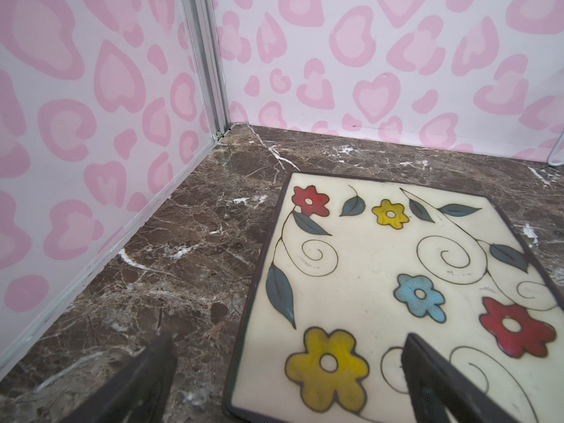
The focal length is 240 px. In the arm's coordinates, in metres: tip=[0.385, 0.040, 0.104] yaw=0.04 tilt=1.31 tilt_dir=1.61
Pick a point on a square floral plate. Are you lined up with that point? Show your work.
Square floral plate: at (385, 260)
Where the gripper would land if lowered straight down: (284, 389)
Error right in the picture: about 0.085 m
Error up in the picture: about 0.084 m
Picture right, in the arm's axes = (cos(yaw), sin(yaw)) = (cos(0.04), sin(0.04)) = (0.999, 0.040)
Picture up, in the arm's axes = (-sin(yaw), cos(yaw)) = (-0.040, 0.999)
Move = error right * picture right + error up * picture up = 0.085 * (0.999, 0.040) + 0.084 * (-0.040, 0.999) = (0.082, 0.087) m
Target = tip + move = (0.385, 0.040) + (0.082, 0.087) = (0.467, 0.127) m
Length of the move = sqrt(0.082^2 + 0.087^2) = 0.120 m
Lined up (within 0.02 m)? 0.120 >= 0.02, so no
